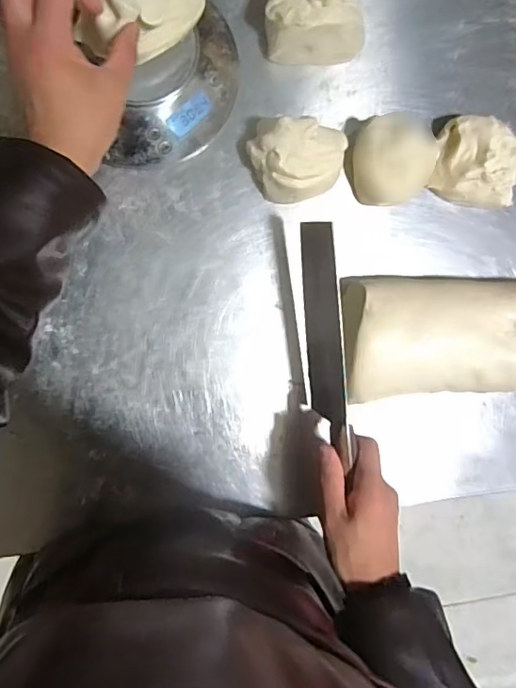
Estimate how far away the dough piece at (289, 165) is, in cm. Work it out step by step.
Edges: (244, 146), (347, 146)
Physical span ~ 10.0 cm
Apparent span = 347 - 244 = 103 px
Focal length ~ 530 px
Depth = focal length * physical span / apparent span = 530 * 10.0 / 103 = 51.5 cm
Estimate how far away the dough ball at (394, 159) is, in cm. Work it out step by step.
Edges: (395, 112), (395, 205)
Physical span ~ 9.4 cm
Apparent span = 205 - 112 = 93 px
Depth = focal length * physical span / apparent span = 530 * 9.4 / 93 = 53.6 cm
